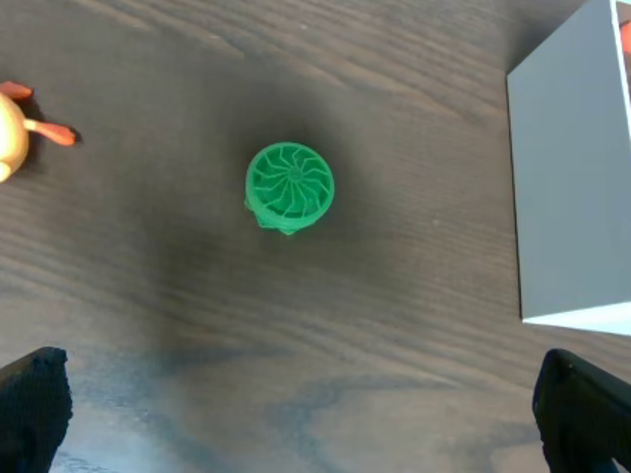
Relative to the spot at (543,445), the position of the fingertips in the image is higher.
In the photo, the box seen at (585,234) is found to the right of the gripper.
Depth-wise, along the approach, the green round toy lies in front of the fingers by 0.184 meters.
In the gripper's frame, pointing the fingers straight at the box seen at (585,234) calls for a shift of 0.159 meters right and 0.061 meters down.
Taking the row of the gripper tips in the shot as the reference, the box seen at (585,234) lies above it.
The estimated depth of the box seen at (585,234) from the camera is 0.267 meters.
